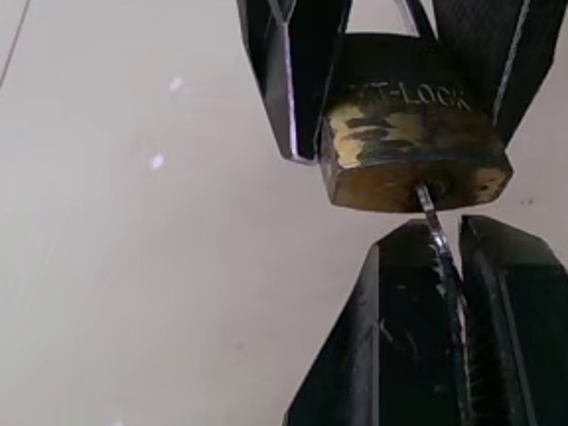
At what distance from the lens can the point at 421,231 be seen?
8.6 cm

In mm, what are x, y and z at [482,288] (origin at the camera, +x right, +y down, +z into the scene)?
(19, 7, 75)

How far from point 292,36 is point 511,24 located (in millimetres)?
28

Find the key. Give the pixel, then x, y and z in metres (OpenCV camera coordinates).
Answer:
(434, 225), at (0.018, 0.002, 0.091)

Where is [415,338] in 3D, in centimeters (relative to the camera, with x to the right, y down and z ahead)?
(1.2, 1.1, 6.9)

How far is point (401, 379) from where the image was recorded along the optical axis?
0.215 feet

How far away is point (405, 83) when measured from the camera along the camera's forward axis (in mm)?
99

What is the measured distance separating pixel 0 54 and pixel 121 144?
0.126 metres

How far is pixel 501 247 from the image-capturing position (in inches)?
3.14

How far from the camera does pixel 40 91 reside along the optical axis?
0.325m

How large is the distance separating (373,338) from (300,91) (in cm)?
3.6

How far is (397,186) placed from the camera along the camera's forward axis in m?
0.095

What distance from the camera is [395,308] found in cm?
7.3

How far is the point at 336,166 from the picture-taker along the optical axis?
0.307ft

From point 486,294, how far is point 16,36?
338mm
